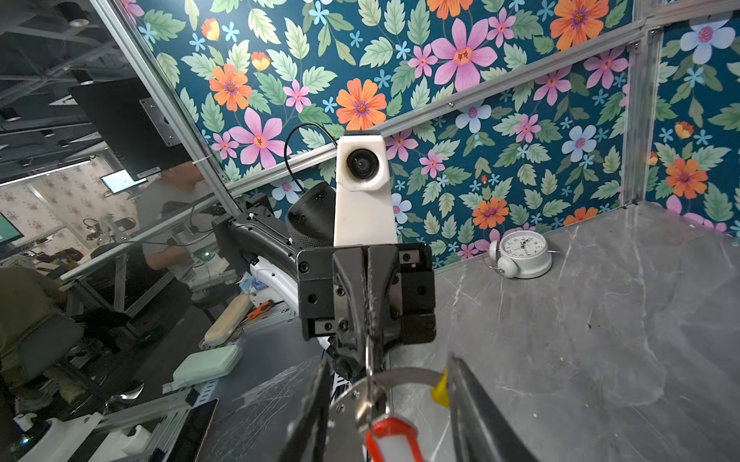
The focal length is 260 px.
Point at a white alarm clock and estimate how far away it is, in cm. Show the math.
Pixel: (525, 260)
Edges: (512, 232), (528, 278)
Size in pixels = √((528 − 512)² + (278 − 232)²) = 49 px
Physical size ≈ 11.6 cm
Depth = focal length × physical size / size in pixels = 260 × 11.6 / 49 = 61.6 cm
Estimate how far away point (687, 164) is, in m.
0.576
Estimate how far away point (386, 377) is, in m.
0.139
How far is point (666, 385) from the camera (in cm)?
36.7
